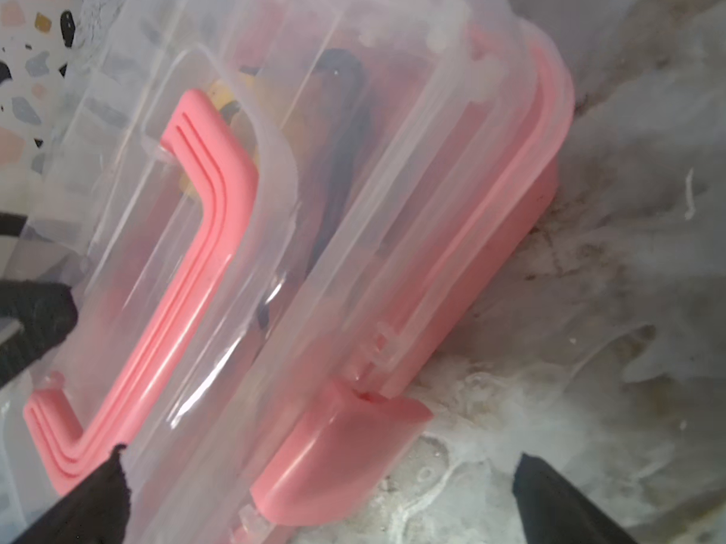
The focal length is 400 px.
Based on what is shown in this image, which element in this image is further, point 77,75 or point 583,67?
point 77,75

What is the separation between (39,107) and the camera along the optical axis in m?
0.513

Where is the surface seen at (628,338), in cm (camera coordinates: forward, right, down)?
(16.5, 9.9, 2.3)

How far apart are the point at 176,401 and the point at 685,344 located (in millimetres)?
174

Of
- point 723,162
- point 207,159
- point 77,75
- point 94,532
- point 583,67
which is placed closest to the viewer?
point 94,532

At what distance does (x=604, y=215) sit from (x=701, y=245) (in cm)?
3.1

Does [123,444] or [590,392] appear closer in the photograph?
[123,444]

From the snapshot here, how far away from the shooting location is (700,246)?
15.8 centimetres

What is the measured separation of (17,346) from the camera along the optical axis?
0.357ft

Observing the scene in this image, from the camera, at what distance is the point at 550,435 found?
17.3 centimetres

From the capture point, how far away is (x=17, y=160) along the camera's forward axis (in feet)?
1.649

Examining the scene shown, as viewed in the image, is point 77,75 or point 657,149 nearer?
point 657,149

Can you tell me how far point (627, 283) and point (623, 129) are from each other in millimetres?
59

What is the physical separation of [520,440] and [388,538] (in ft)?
0.258

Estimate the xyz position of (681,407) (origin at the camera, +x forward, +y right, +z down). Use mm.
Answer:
(155, 110, 44)

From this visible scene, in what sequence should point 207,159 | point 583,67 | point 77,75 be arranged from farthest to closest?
1. point 77,75
2. point 583,67
3. point 207,159

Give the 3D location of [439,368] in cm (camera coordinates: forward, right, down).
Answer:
(19.7, 3.5, 4.2)

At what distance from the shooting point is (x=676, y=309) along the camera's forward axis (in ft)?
0.521

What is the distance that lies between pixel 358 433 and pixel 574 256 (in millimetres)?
113

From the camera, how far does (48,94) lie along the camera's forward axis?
51.8 centimetres

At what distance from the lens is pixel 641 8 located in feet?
0.571

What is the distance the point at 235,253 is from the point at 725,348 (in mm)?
166

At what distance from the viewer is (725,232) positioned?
0.155 metres
